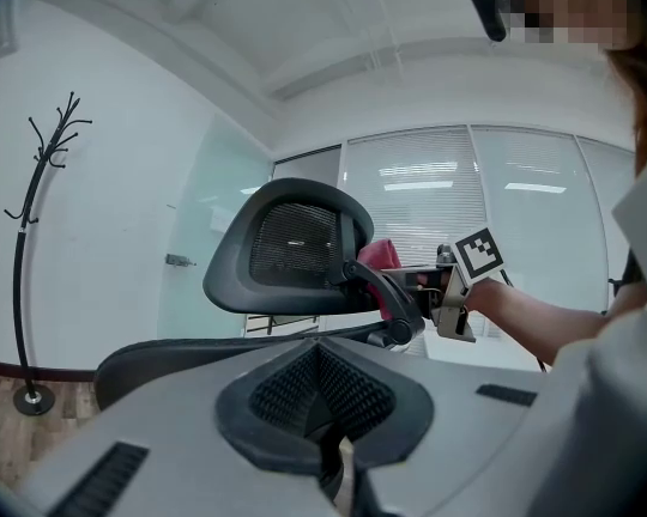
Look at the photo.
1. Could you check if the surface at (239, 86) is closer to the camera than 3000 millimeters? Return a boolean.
True
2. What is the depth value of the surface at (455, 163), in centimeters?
110.7 centimeters
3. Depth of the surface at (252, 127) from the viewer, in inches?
67.5 inches
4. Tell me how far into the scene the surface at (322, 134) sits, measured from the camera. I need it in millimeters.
1696 millimeters
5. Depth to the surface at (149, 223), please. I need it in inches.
37.6 inches
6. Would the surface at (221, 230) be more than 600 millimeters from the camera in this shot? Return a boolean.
True
